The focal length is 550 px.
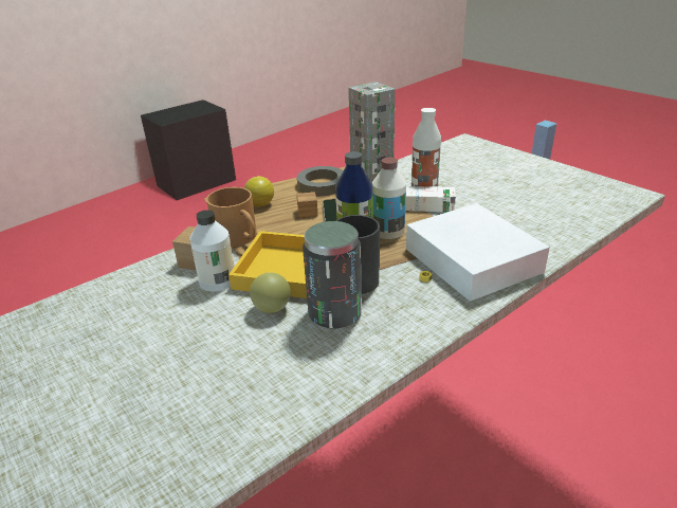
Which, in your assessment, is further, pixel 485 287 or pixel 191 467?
pixel 485 287

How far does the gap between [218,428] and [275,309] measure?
22.2cm

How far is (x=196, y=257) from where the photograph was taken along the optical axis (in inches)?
36.25

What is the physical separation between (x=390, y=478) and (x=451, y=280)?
38.59 inches

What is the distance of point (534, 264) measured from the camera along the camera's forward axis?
3.055 ft

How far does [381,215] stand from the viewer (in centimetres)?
105.0

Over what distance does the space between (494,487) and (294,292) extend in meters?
1.096

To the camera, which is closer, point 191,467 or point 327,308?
point 191,467

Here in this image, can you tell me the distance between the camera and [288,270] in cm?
98.8

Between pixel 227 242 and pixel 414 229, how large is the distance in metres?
0.334

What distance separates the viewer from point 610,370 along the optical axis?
2016 millimetres

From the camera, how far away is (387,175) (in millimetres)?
1017

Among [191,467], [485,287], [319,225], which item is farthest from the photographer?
[485,287]

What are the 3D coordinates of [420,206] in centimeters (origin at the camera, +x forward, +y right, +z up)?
(115.9, 17.4, 10.0)

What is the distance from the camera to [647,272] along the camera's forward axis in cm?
252.9

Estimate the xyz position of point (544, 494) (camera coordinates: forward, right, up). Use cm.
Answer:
(160.8, 60.5, -70.7)

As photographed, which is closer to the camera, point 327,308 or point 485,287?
point 327,308

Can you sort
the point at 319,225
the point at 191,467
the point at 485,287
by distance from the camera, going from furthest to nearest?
1. the point at 485,287
2. the point at 319,225
3. the point at 191,467

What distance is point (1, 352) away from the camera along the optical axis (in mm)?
834

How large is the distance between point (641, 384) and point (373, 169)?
1.396 metres

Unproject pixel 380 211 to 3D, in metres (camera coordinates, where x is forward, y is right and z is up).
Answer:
(1.046, 0.080, 0.083)

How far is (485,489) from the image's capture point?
162.9cm

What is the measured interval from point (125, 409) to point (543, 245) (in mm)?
704
